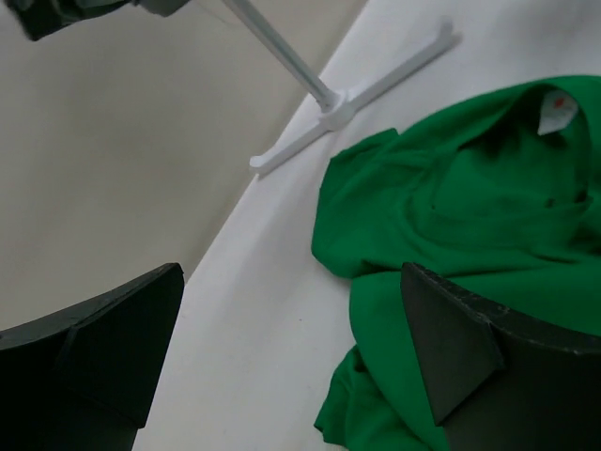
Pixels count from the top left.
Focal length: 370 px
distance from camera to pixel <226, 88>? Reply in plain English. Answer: The camera is separated from pixel <226, 88> by 66.9 cm.
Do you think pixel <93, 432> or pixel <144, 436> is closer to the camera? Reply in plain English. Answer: In the depth comparison of pixel <93, 432> and pixel <144, 436>, the closer one is pixel <93, 432>.
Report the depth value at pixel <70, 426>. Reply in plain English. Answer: Pixel <70, 426> has a depth from the camera of 8.0 cm.
